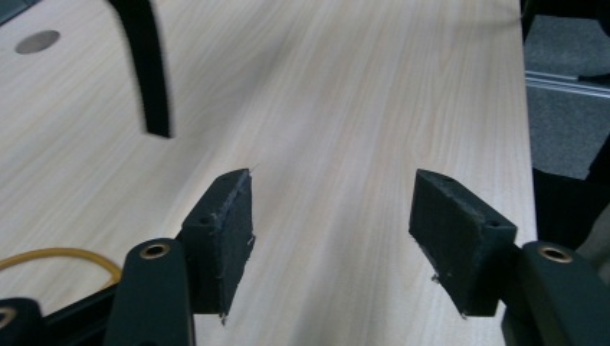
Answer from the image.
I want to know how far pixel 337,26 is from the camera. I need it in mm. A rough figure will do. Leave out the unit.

331

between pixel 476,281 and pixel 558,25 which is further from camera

pixel 558,25

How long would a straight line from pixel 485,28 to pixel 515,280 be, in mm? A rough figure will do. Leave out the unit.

321

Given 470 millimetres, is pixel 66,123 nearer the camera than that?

yes

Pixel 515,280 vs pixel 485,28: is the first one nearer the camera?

yes

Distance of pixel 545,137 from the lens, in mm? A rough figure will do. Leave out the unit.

1035

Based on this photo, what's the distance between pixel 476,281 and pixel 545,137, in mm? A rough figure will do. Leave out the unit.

1235

